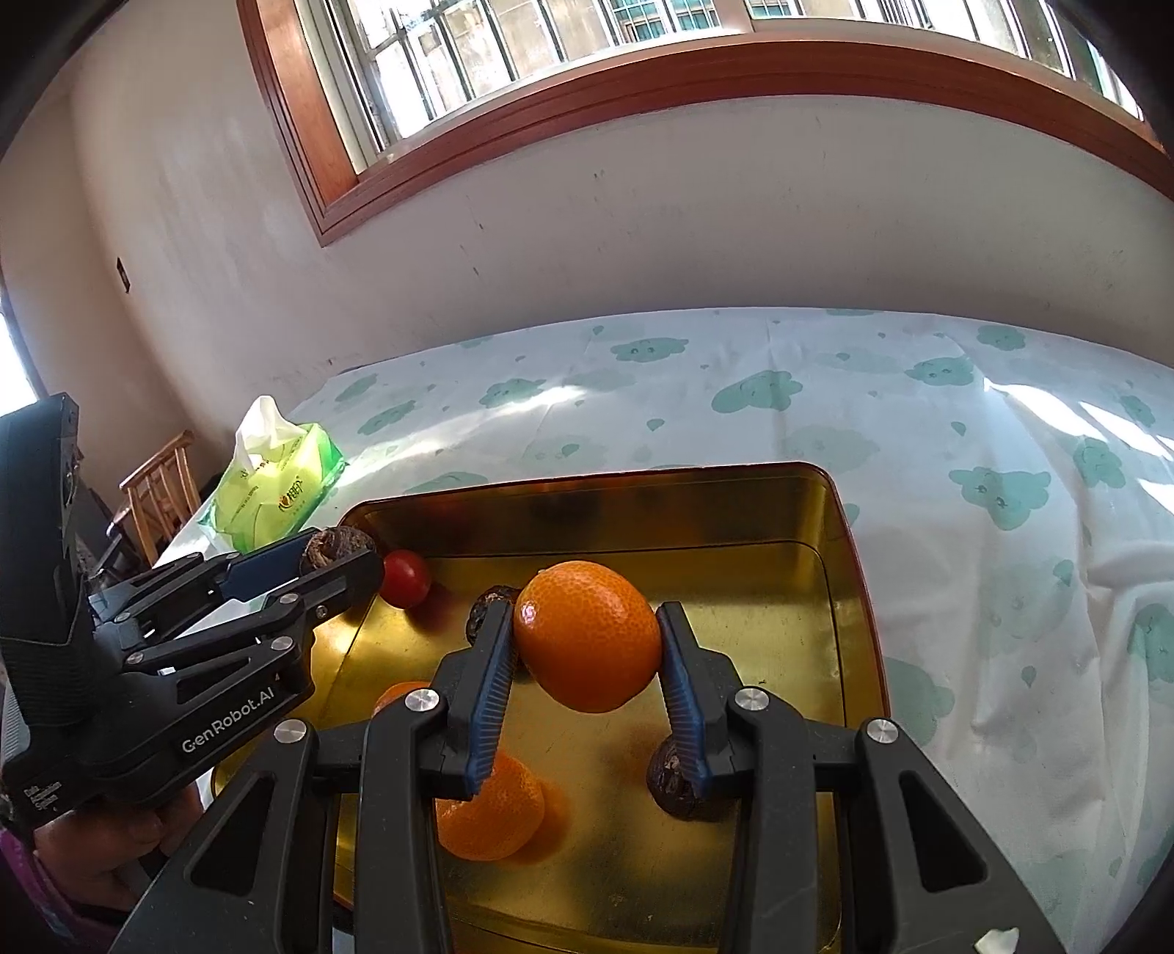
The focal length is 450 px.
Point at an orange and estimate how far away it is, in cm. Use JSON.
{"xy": [585, 627], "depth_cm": 10.1}
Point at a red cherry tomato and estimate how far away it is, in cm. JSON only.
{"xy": [405, 588], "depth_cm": 21.3}
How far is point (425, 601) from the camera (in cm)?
22.7
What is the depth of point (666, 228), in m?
0.461
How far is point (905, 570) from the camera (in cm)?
15.9
